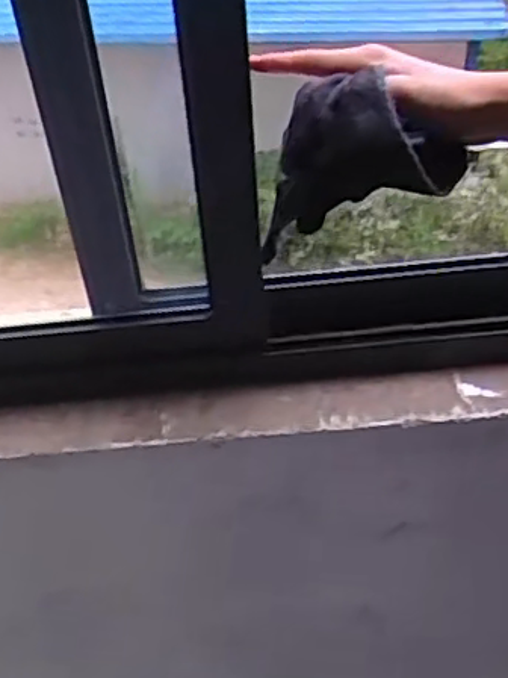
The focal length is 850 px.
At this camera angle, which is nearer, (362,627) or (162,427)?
(162,427)

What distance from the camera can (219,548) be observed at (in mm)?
931

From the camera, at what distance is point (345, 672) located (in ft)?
3.667

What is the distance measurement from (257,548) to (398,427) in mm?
249

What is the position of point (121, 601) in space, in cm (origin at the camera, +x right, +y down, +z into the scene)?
(-15.5, 30.6, 98.4)

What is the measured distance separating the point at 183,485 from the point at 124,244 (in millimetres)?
252

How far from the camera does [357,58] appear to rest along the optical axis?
0.586m

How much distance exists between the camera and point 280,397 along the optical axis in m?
0.801

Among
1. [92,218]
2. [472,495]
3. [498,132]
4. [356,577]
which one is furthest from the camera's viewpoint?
[356,577]

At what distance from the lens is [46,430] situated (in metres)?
0.780

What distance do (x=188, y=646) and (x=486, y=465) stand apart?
1.504 ft

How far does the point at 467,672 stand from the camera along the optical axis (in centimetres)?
113.2

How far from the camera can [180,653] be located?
106.9 centimetres

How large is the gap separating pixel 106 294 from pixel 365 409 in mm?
260

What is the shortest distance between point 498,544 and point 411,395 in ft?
0.779

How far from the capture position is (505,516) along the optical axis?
898mm

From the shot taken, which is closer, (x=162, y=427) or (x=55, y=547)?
(x=162, y=427)

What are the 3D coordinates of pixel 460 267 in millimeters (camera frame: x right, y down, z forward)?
(190, -67, 805)

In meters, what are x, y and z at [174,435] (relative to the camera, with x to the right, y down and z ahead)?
(-0.073, 0.088, 0.774)

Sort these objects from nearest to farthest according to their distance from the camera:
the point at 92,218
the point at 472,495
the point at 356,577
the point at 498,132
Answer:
1. the point at 498,132
2. the point at 92,218
3. the point at 472,495
4. the point at 356,577

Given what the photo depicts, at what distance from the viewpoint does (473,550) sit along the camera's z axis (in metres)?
0.934

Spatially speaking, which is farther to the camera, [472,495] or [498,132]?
[472,495]

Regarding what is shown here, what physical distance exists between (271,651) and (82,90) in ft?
2.431
